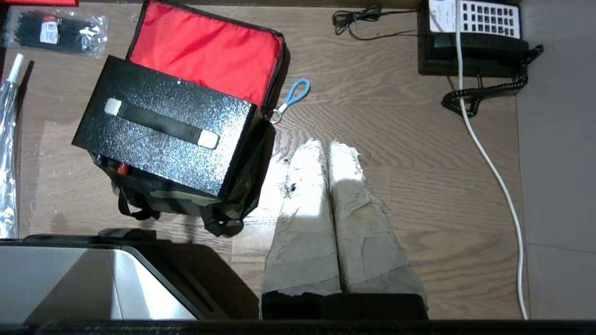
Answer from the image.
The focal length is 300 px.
**I want to know how far point (222, 78) is from the camera. Answer in millimetres.**
605

**How far does point (571, 49) lie from the point of view of this shot? Answer in millimetres.**
517

**Find the distance between point (534, 276) and the camera. Answer in millimetres.**
590

